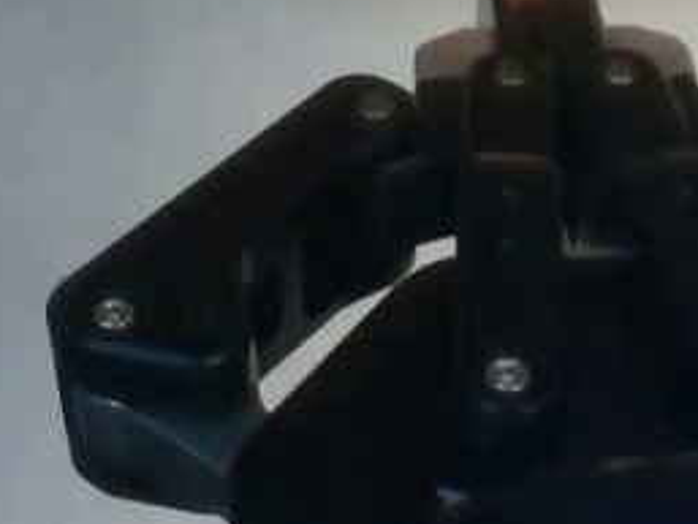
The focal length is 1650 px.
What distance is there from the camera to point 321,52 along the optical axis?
40.6cm

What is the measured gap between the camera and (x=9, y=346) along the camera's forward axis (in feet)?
1.427

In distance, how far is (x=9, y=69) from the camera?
1.327ft

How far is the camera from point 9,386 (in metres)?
0.440

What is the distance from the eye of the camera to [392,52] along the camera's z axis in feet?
1.332

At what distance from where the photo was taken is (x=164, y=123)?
41.2 centimetres

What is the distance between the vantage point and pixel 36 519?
1.499 ft

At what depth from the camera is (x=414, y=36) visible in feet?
1.327

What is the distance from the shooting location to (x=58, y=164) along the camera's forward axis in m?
0.415
